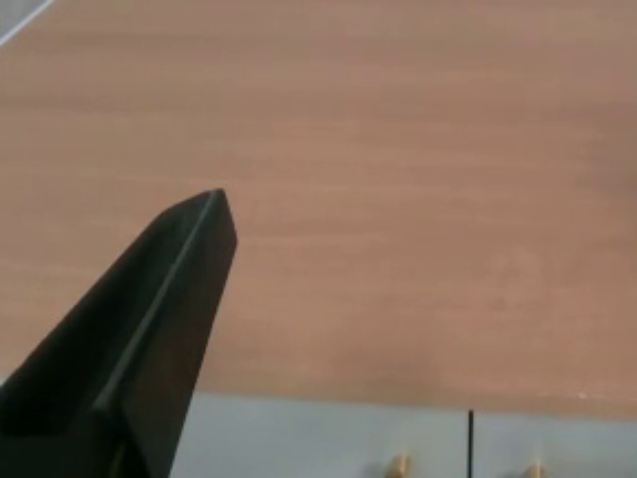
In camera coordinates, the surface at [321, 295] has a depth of 41.7 cm.
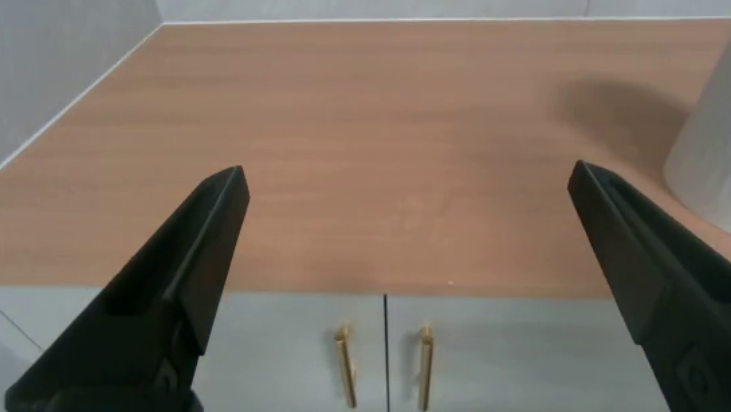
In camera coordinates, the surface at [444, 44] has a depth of 73.9 cm.
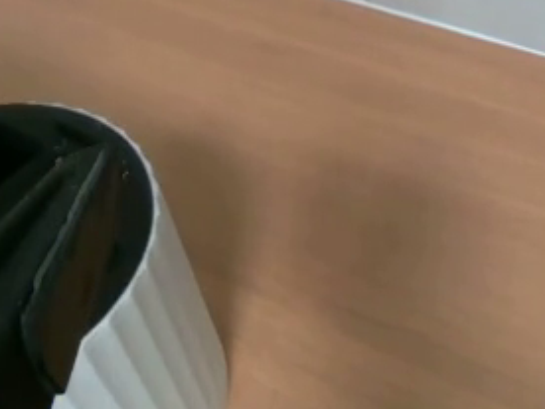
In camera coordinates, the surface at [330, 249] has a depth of 51.2 cm.
